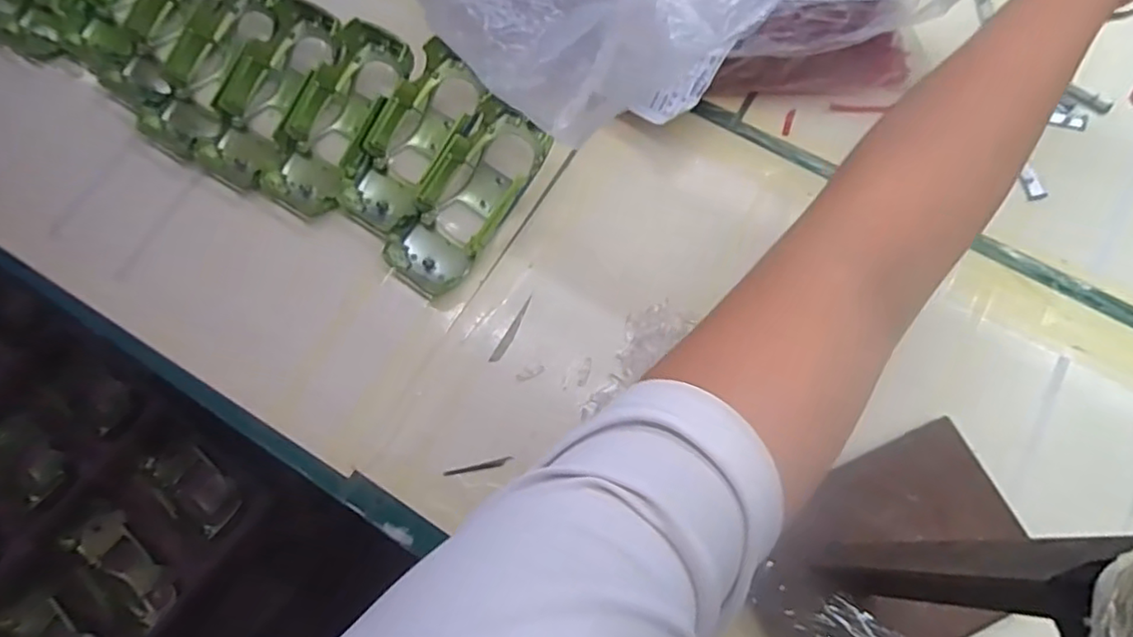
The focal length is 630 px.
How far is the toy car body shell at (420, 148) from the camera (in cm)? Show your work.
Opposite edges: (458, 58), (362, 225)
Real size ≈ 13.3 cm
Size in pixels = √((458 - 362)² + (225 - 58)²) = 193 px
Distance from the camera = focal length × real size / size in pixels = 630 × 13.3 / 193 = 43.4 cm
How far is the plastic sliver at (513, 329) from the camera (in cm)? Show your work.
Opposite edges: (533, 297), (490, 362)
Real size ≈ 5.0 cm
Size in pixels = √((533 - 490)² + (362 - 297)²) = 78 px
Distance from the camera = focal length × real size / size in pixels = 630 × 5.0 / 78 = 40.4 cm
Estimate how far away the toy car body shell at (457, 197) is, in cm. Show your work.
Opposite edges: (521, 114), (406, 282)
Real size ≈ 13.5 cm
Size in pixels = √((521 - 406)² + (282 - 114)²) = 204 px
Distance from the camera = focal length × real size / size in pixels = 630 × 13.5 / 204 = 41.7 cm
